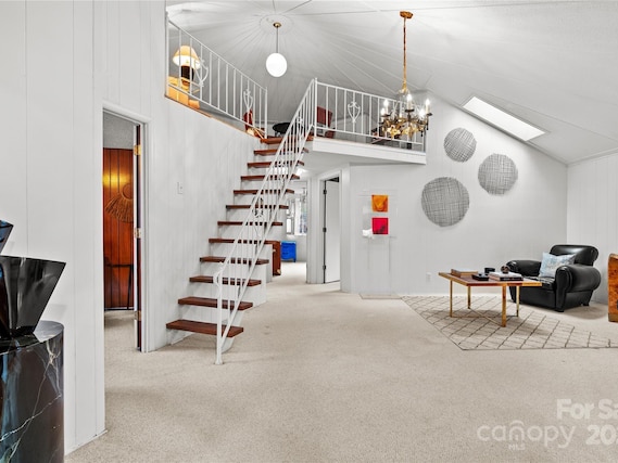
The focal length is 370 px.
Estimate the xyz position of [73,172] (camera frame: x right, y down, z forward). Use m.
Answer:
(-1.28, -0.32, 2.08)

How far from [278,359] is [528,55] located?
4.00 m

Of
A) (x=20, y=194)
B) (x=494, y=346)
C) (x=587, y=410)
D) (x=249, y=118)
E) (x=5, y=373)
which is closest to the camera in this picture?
(x=5, y=373)

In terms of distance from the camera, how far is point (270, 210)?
14.7ft

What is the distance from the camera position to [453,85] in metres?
5.54

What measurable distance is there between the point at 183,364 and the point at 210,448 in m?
1.30

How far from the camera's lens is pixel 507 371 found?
9.57ft

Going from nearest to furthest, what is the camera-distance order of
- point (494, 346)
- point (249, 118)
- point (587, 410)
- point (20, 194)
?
point (20, 194) → point (587, 410) → point (494, 346) → point (249, 118)

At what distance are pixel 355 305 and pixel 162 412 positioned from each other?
355cm

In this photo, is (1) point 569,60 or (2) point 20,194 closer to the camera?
(2) point 20,194

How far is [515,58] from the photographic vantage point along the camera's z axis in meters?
4.04

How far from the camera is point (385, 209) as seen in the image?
6357 mm

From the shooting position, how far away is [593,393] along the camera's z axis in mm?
2516

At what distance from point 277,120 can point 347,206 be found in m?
3.38

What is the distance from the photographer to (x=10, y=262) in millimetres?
1268

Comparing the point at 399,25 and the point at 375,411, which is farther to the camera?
the point at 399,25

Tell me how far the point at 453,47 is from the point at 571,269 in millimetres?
3229

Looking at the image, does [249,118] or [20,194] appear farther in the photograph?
[249,118]

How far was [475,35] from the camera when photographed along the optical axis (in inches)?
157

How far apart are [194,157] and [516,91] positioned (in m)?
4.07

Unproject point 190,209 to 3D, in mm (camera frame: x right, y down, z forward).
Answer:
(-1249, -230, 4002)

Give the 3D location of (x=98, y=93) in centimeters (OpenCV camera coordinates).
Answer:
(-124, -82, 226)

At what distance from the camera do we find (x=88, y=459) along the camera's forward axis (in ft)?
6.24
